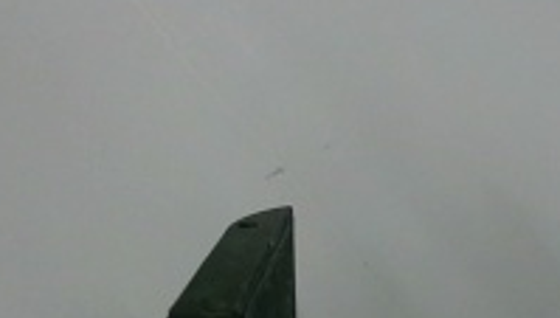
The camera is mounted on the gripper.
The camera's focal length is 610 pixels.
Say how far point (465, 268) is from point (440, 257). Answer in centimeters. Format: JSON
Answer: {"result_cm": 0.8}
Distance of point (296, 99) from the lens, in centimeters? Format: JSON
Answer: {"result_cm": 21.0}
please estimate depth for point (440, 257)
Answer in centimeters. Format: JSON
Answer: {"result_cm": 17.6}
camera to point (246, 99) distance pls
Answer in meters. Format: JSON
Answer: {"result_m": 0.212}
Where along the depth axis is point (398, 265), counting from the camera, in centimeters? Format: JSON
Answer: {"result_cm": 17.7}
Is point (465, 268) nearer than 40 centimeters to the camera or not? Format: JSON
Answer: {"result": true}
